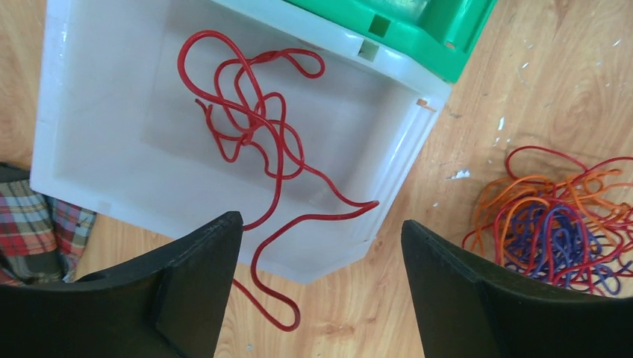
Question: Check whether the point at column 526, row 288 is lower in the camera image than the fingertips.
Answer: Yep.

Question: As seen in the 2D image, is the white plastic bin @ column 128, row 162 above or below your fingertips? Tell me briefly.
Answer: In the 2D image, the white plastic bin @ column 128, row 162 is above the fingertips.

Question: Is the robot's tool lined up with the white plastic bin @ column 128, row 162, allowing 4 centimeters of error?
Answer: Nope.

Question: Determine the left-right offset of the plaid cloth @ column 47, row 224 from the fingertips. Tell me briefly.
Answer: That's 20.2 centimeters to the left.

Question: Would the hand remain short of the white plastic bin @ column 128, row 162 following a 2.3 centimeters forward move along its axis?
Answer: Yep.

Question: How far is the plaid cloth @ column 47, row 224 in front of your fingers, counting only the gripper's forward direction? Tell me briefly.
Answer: Approx. 4.1 centimeters.

